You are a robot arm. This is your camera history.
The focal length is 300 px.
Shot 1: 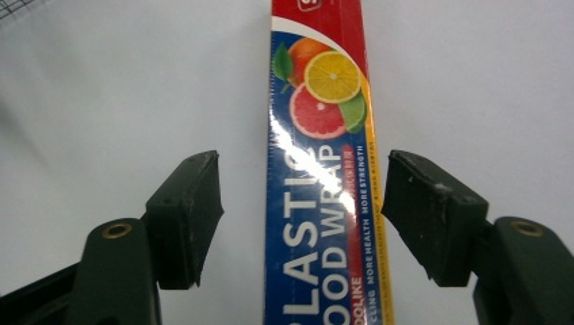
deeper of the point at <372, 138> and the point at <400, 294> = point at <400, 294>
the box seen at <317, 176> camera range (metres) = 0.134
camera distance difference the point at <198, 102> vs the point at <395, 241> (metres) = 0.038
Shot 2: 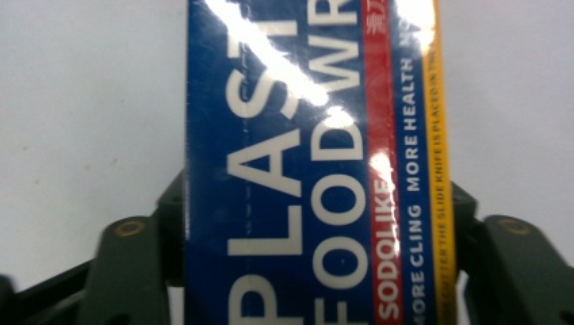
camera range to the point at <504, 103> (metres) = 0.112
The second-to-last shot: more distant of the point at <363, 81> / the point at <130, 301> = point at <363, 81>
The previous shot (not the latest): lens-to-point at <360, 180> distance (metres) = 0.133
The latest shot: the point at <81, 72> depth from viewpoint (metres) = 0.113
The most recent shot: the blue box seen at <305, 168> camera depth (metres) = 0.053
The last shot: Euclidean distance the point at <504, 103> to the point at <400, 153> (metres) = 0.086
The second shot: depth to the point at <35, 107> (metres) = 0.112
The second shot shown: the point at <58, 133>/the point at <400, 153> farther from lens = point at <58, 133>
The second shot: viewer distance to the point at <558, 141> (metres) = 0.111
